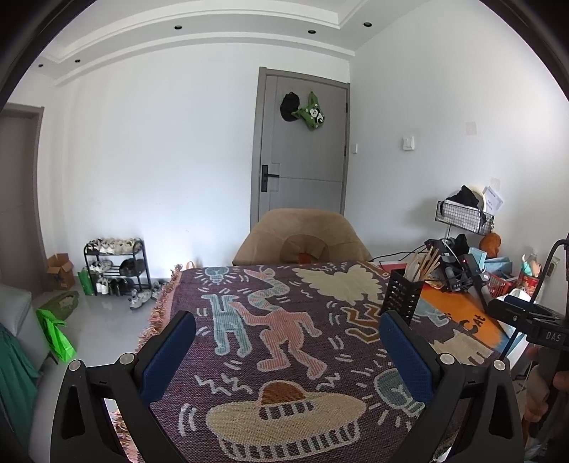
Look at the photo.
(1) What's the camera's distance to the spot at [277, 194], in meters? Roughly is fine.
Solution: 1.9
(2) Can you tell me whether the spot at [136, 130] or the spot at [108, 235] is closer to the camera?
Solution: spot at [136, 130]
(3) From this vantage point, how far off is the spot at [260, 160], in meters? Roughly is fine.
Solution: 1.7
(4) Find the depth of the spot at [263, 78]. (in meters) Roughly is fine.
Solution: 1.5
(5) Could you work out the distance between the spot at [263, 78] and the spot at [260, 160], in meters? Roughly is fine.
Solution: 0.8
